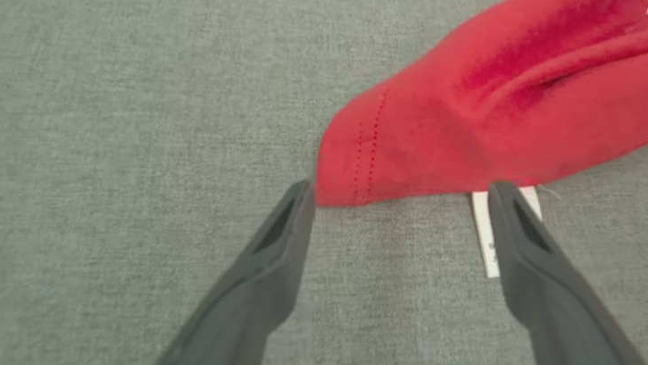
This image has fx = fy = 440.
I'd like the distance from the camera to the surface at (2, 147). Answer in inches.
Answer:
6
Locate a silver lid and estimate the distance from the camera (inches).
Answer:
not in the image
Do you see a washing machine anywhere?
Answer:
no
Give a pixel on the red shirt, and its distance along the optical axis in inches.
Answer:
(541, 81), 6 inches
